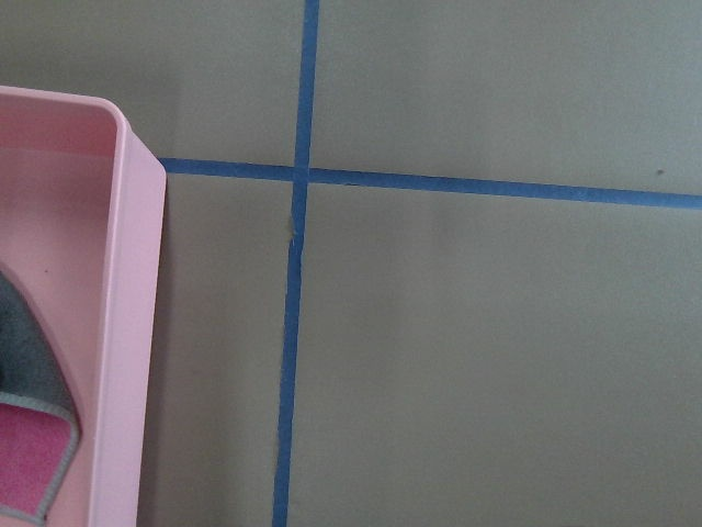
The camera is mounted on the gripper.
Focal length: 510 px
Operator: Camera distance of the surface at (x=127, y=251)? [centimetres] A rough figure will do.
Robot: 27 cm
Operator: What's the z-distance of the surface at (x=627, y=144) from the camera? [centimetres] A rough figure will do.
Robot: 37 cm
Operator: Please report the distance between the lens and the surface at (x=485, y=253). [centimetres] A rough figure will do.
Robot: 36 cm
Operator: Quick check: how far is the surface at (x=627, y=144) from the surface at (x=485, y=253)? [centimetres] A rough figure will do.
Robot: 13 cm
Operator: Where along the depth axis is the surface at (x=304, y=452), counting from the camera? [centimetres] A rough figure will do.
Robot: 35 cm
Operator: Say how far the surface at (x=361, y=369) is from the surface at (x=127, y=251). [centimetres] A rough figure will do.
Robot: 17 cm
